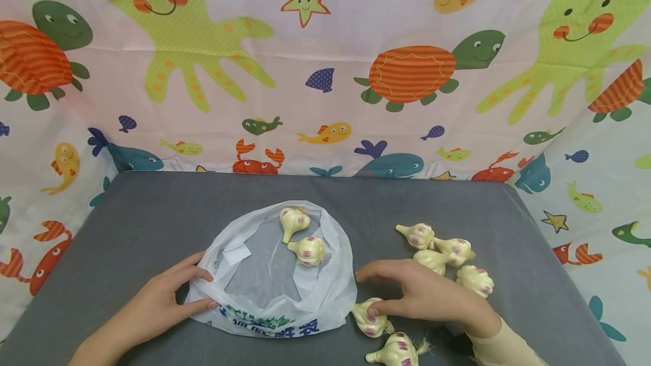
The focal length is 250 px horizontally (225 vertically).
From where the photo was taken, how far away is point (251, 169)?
24.23 inches

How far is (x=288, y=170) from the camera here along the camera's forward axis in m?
0.618

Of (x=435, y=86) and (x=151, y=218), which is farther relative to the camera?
(x=151, y=218)

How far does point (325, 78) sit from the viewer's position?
42.1 centimetres

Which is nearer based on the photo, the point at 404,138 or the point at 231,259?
the point at 231,259

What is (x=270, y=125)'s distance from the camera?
0.506 meters

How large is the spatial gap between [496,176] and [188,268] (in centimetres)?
75.1

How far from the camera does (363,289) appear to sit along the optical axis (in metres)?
0.446

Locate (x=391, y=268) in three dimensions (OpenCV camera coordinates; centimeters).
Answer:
(10.0, 14.1, 36.5)

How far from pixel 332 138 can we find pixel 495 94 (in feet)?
1.046

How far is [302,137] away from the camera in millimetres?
529

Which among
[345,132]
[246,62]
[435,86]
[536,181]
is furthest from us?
[536,181]

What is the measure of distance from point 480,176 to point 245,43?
651 millimetres

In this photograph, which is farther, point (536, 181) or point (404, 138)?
point (536, 181)

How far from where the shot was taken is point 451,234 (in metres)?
0.552

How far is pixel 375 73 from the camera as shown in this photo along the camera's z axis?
420 mm

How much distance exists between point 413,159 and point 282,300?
0.443 meters

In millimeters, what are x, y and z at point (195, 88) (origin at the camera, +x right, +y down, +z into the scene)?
(-227, -185, 436)

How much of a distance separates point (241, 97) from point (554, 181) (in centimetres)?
75.6

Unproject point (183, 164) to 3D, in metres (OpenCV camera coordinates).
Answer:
(-0.342, -0.049, 0.600)

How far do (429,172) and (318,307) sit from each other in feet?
1.473

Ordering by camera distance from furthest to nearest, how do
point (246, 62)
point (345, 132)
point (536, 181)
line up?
1. point (536, 181)
2. point (345, 132)
3. point (246, 62)

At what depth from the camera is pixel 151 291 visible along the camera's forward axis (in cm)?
35.8
